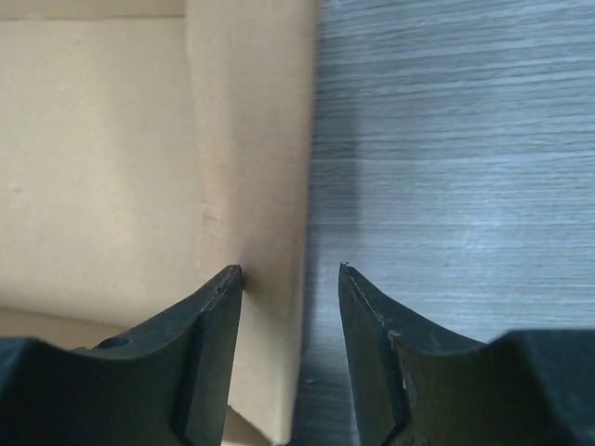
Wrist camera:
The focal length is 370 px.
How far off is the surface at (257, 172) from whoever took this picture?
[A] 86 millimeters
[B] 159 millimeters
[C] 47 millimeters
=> B
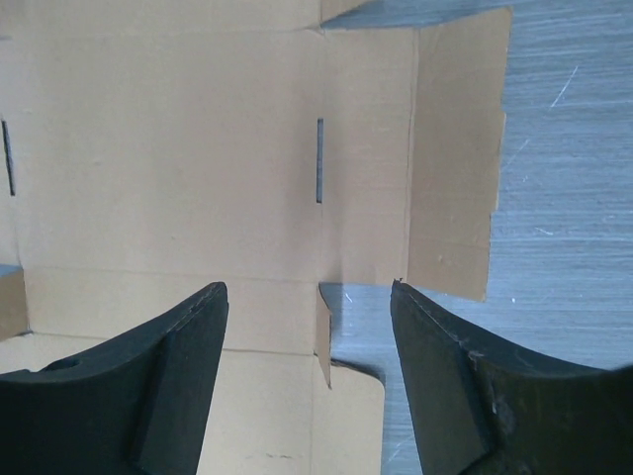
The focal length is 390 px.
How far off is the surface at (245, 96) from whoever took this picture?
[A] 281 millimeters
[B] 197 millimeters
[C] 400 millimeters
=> A
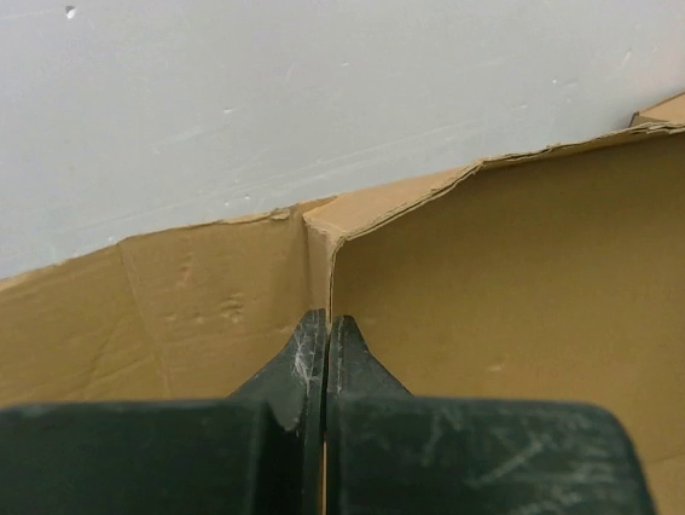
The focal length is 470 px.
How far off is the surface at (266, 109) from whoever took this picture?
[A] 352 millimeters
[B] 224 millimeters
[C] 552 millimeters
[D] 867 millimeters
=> A
